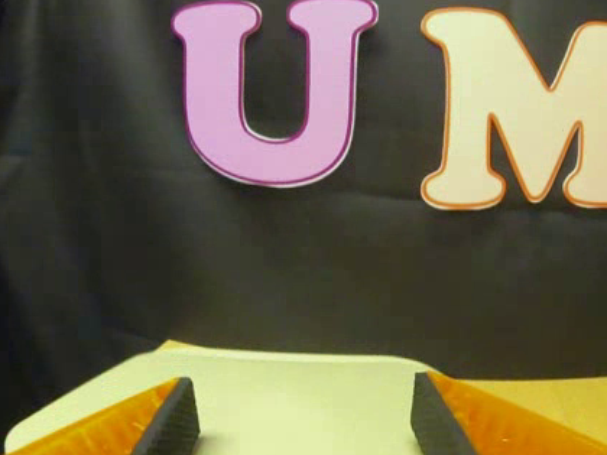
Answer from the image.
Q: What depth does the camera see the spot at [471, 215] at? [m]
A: 0.592 m
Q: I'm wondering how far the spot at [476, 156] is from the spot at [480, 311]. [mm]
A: 258 mm
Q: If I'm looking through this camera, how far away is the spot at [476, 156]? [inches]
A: 22.3 in
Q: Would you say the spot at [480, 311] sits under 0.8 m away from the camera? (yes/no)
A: yes
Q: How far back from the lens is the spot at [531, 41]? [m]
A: 0.515 m
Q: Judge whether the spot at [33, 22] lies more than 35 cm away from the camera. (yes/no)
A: yes
